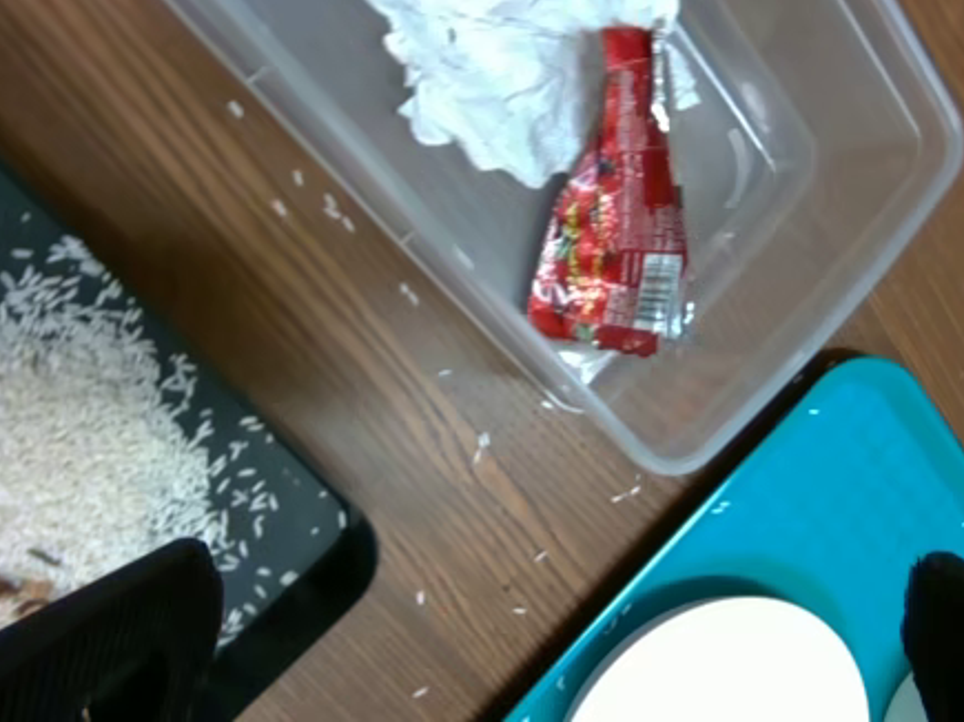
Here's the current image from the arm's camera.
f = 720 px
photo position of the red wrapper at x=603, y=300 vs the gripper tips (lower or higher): higher
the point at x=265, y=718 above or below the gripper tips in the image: below
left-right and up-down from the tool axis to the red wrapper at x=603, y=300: 1.7 cm right / 5.5 cm down
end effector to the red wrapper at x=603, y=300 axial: 21.4 cm
